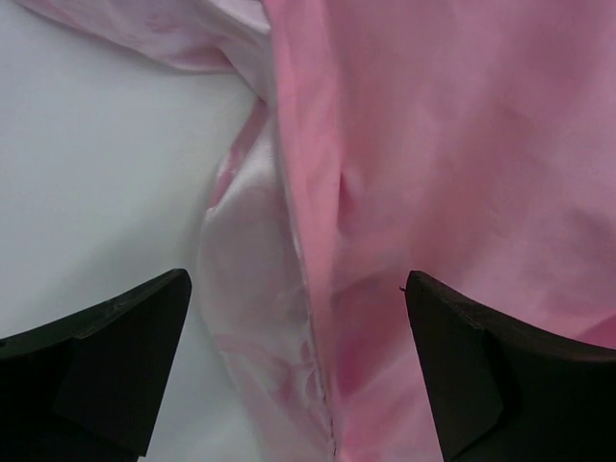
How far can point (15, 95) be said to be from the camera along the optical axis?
0.246m

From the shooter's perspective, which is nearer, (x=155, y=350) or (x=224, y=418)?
(x=155, y=350)

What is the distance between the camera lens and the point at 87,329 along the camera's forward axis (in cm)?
8.7

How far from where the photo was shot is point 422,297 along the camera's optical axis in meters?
0.127

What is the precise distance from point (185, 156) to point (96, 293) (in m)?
0.113

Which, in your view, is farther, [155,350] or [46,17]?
[46,17]

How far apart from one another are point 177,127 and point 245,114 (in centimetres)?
4.7

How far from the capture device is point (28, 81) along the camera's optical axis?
0.806ft

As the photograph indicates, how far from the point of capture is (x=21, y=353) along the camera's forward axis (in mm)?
69

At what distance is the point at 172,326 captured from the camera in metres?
0.134

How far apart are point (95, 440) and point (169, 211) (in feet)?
0.613

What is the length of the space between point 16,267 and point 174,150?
5.31 inches

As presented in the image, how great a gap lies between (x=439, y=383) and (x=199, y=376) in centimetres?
20.2

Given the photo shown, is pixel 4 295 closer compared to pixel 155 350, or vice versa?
pixel 155 350

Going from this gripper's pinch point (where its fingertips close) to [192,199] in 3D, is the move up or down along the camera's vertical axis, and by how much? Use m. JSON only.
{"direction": "up", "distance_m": 0.041}

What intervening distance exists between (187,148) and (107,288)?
0.366 feet

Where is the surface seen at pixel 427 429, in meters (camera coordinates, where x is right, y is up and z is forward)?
(0.059, -0.097, 0.187)

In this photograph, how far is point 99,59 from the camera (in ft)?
0.809

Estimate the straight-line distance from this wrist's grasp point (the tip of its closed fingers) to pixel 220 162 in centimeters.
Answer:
13.6

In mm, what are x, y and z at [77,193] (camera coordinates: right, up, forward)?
(-158, 29, 253)

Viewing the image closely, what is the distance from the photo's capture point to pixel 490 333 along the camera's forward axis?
81mm

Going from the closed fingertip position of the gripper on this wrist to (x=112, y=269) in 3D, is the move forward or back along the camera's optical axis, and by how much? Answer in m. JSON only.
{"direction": "forward", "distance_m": 0.109}

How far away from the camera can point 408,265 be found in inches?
7.51

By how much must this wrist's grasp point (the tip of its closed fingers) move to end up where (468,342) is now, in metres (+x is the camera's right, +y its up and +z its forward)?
(0.043, -0.009, -0.061)

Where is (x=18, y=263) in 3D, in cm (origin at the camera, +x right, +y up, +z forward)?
(-20.0, -1.8, 25.4)
